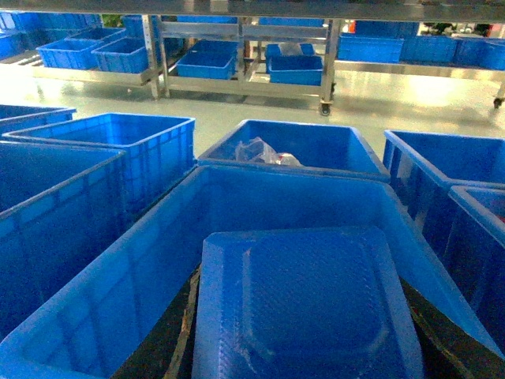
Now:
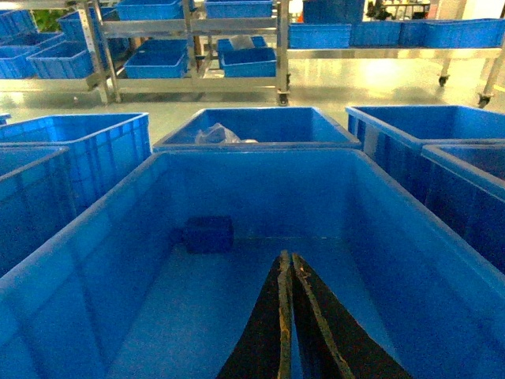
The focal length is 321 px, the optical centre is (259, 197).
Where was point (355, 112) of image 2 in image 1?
[393, 138]
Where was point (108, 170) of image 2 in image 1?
[155, 170]
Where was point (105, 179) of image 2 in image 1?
[151, 179]
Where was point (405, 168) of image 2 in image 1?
[432, 203]
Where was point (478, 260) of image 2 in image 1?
[469, 315]
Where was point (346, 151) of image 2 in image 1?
[375, 183]
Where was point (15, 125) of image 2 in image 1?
[80, 121]
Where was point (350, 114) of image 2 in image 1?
[388, 138]
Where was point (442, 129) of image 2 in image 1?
[482, 162]
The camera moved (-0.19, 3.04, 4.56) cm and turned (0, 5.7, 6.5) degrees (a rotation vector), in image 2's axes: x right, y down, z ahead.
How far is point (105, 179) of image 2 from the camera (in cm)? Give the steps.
Match in image 1: (151, 179)
Lens distortion: small
With the camera's turn undone = (151, 179) rotated by (0, -5.7, -6.5) degrees = (113, 193)
Shift in y = 193 - 179 = 14 px
Pixels from centre = 193 - 197 = -4 px
Depth = (focal length * move down - pixels from centre * move ahead) / shift = (321 * 3.04 - (-4) * 4.56) / 14 = (975.84 - (-18.24)) / 14 = 994.08 / 14 = 71.0 cm
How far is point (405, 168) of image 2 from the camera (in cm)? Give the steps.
Match in image 1: (432, 203)
Lens distortion: small
With the camera's turn undone = (432, 203) rotated by (0, -5.7, -6.5) degrees = (392, 186)
Shift in y = 186 - 168 = 18 px
Pixels from centre = 186 - 197 = -11 px
Depth = (focal length * move down - pixels from centre * move ahead) / shift = (321 * 3.04 - (-11) * 4.56) / 18 = (975.84 - (-50.16)) / 18 = 1026 / 18 = 57.0 cm
